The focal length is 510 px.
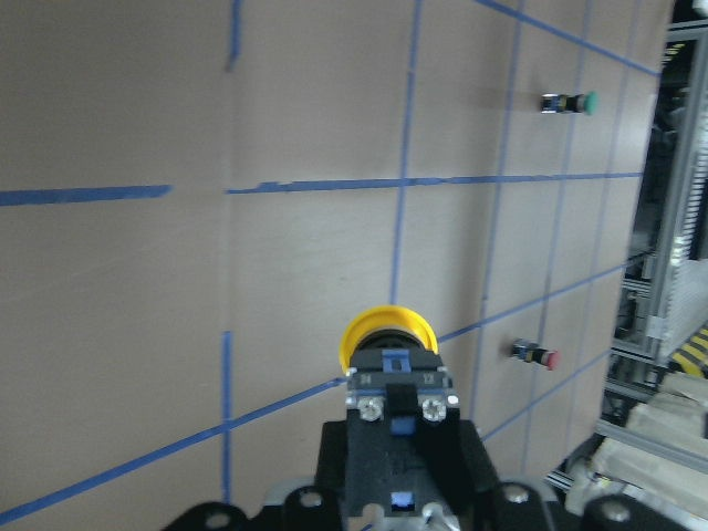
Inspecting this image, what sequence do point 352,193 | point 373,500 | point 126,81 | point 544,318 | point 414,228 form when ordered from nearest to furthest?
point 373,500 < point 126,81 < point 352,193 < point 414,228 < point 544,318

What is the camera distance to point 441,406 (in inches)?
5.52

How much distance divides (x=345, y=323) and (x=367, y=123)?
9.35 inches

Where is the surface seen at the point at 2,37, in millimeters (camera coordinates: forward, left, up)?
(335, 233, 152)

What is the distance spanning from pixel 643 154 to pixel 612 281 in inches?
13.13

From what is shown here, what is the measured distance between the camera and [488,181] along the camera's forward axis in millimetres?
796

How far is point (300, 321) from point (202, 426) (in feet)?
0.480

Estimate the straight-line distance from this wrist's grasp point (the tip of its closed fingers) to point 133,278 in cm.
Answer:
33.5

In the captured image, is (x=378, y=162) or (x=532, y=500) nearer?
(x=532, y=500)

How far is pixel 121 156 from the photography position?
0.402 m

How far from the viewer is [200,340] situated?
0.483 meters

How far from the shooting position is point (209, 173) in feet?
1.504

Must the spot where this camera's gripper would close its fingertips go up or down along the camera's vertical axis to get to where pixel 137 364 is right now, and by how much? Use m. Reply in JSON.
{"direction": "down", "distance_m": 0.026}

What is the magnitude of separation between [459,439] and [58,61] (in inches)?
14.80

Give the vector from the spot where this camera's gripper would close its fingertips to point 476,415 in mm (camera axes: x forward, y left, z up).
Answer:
(756, -200, -206)

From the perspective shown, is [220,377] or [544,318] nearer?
[220,377]

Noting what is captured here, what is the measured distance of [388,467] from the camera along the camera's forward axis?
137 millimetres

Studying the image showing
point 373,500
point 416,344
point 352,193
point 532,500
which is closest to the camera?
point 532,500

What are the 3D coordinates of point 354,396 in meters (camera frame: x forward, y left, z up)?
(0.145, 0.001, -0.036)

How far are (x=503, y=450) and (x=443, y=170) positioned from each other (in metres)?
0.619

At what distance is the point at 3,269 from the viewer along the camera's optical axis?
359 millimetres

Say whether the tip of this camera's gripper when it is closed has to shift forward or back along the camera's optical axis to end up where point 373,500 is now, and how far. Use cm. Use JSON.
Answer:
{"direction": "back", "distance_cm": 2.3}

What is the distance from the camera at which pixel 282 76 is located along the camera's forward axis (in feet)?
1.621

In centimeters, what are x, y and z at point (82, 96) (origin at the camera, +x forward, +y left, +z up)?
(37.5, 20.1, 12.5)

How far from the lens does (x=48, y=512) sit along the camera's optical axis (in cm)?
41.0

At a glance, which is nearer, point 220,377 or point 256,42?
point 256,42

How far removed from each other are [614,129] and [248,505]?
41.39 inches
